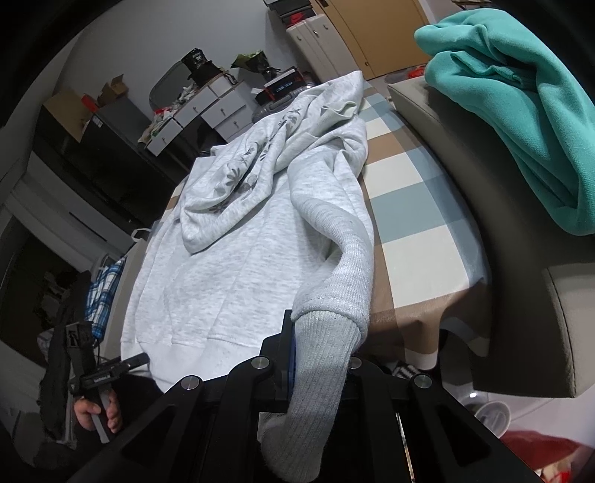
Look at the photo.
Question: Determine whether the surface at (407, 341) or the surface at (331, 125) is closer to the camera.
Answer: surface at (407, 341)

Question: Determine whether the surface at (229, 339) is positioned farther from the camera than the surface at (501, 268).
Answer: yes

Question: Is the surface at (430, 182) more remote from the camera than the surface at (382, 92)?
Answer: no

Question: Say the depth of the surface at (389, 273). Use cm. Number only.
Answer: 17.3

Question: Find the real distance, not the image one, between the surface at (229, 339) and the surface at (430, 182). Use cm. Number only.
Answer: 24.2

